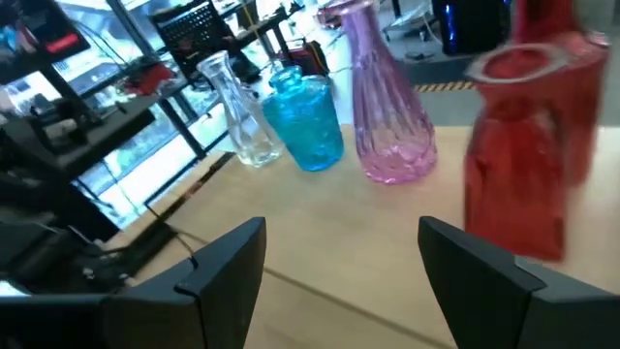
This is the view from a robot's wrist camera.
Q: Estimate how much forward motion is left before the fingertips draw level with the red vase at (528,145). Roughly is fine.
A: About 5 cm along the axis.
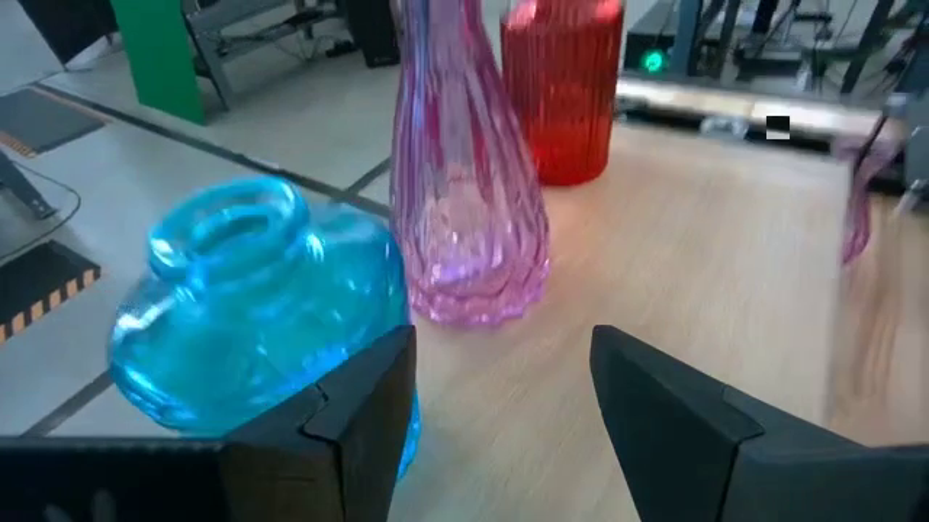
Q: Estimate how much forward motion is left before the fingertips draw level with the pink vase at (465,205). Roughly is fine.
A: About 7 cm along the axis.
